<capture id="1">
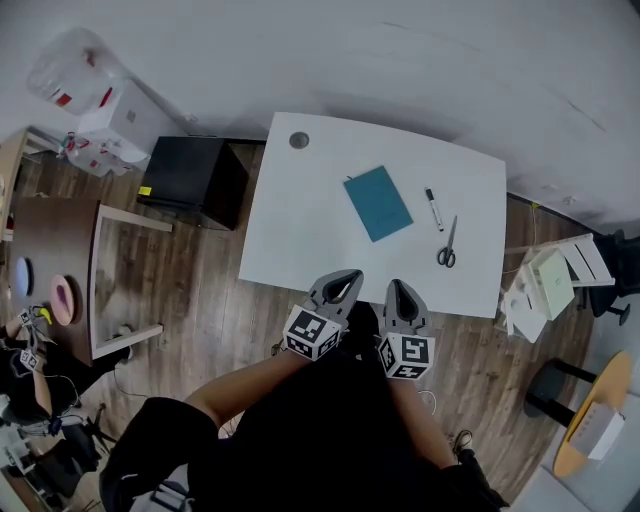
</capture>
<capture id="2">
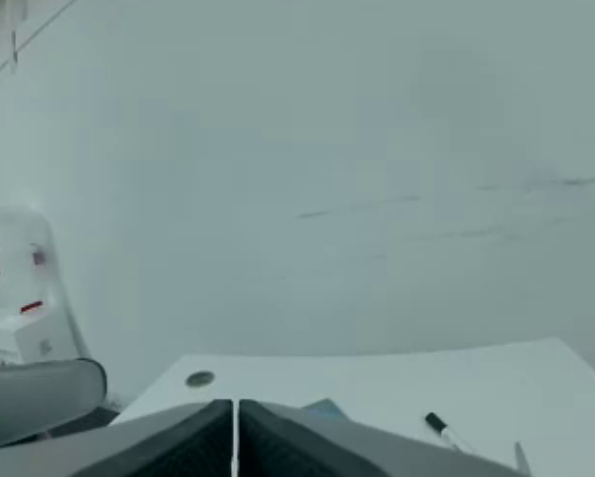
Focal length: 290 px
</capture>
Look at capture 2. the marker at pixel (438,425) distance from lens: 38 cm
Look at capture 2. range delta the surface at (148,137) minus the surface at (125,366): -17 cm
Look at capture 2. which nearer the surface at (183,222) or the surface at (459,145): the surface at (459,145)
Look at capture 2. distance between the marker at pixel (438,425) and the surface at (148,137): 106 cm
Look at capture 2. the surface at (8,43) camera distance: 92 cm
